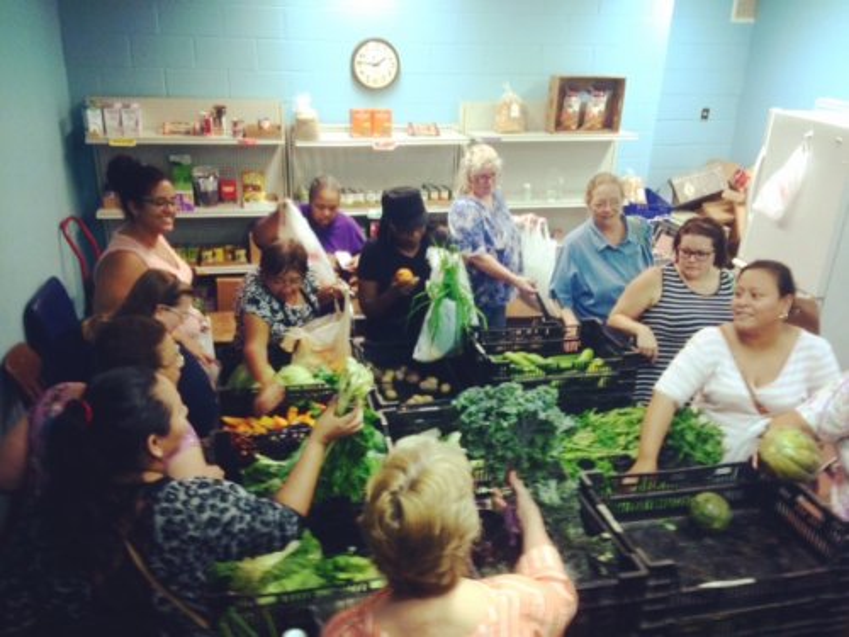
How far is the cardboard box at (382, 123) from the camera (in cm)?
521.1
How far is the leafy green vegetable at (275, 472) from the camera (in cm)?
202.0
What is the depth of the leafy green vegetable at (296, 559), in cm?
157.3
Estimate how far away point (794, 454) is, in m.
1.94
